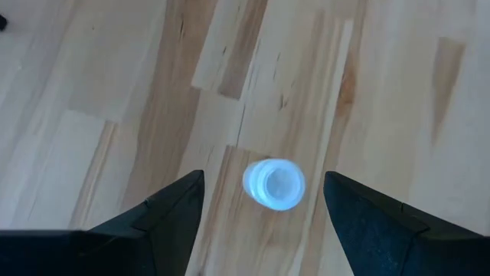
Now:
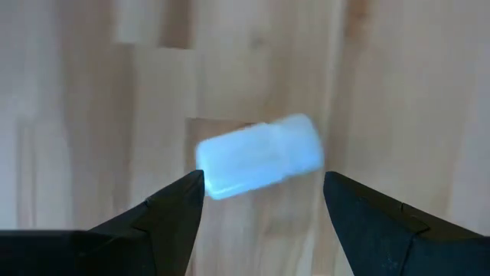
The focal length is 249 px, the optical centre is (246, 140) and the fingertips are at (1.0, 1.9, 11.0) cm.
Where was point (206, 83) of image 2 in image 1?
[244, 125]
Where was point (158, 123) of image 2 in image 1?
[206, 145]
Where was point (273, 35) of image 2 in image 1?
[293, 103]
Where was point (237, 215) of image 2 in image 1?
[248, 227]
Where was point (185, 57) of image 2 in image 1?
[233, 105]
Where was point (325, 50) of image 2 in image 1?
[324, 120]
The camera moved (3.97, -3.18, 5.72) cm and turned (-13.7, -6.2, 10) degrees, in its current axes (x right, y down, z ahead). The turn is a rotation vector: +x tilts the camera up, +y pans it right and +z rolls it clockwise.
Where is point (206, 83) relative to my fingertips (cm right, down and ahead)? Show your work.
Match in image 1: (244, 125)
Lens distortion: small
With the camera's turn undone = (244, 125) rotated by (13.7, 6.2, -10) degrees = (263, 61)
Disparity in x = 263 - 206 = 57 px
Pixels from centre = 263 - 246 = 17 px
Depth = (focal length · move right - pixels from centre · move ahead) / disparity = (249 · 3.97 - 17 · 5.72) / 57 = (988.53 - 97.24) / 57 = 891.29 / 57 = 15.6 cm
Right of the camera = (x - centre x) · depth / focal length = (206 - 246) · 15.6 / 249 = -2.5 cm
Down from the camera = (y - centre y) · depth / focal length = (83 - 140) · 15.6 / 249 = -3.6 cm
From the fingertips = (right, down, depth) - fingertips = (-2.5, -3.6, 15.6) - (1.0, 1.9, 11.0) = (-3.5, -5.5, 4.6) cm
Would the fingertips close on that exact spot? no
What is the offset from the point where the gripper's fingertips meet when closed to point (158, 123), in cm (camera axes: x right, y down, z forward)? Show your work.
Match in image 1: (206, 145)
Lens distortion: small
With the camera's turn undone = (206, 145) rotated by (13.7, 6.2, -10) degrees = (229, 90)
Disparity in x = 229 - 158 = 71 px
Pixels from centre = 229 - 246 = -17 px
Depth = (focal length · move right - pixels from centre · move ahead) / disparity = (249 · 3.97 - (-17) · 5.72) / 71 = (988.53 - (-97.24)) / 71 = 1085.77 / 71 = 15.3 cm
Right of the camera = (x - centre x) · depth / focal length = (158 - 246) · 15.3 / 249 = -5.4 cm
Down from the camera = (y - centre y) · depth / focal length = (123 - 140) · 15.3 / 249 = -1.0 cm
From the fingertips = (right, down, depth) - fingertips = (-5.4, -1.0, 15.3) - (1.0, 1.9, 11.0) = (-6.4, -2.9, 4.3) cm
Would the fingertips close on that exact spot? no
